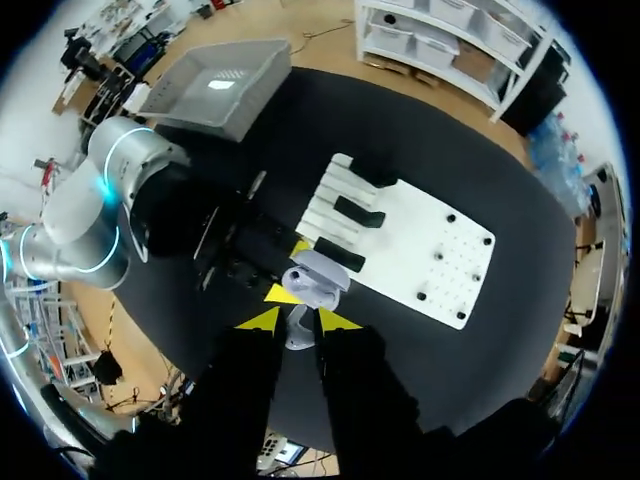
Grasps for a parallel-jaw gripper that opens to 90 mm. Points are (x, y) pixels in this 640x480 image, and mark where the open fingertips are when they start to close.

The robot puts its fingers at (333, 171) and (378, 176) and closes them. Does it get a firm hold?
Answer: No

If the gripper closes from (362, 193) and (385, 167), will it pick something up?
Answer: Yes

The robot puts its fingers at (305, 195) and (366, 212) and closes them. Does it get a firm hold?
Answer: No

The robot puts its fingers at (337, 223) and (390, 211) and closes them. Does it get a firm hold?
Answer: No

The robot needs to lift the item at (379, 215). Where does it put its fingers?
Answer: [[351, 229], [363, 202]]

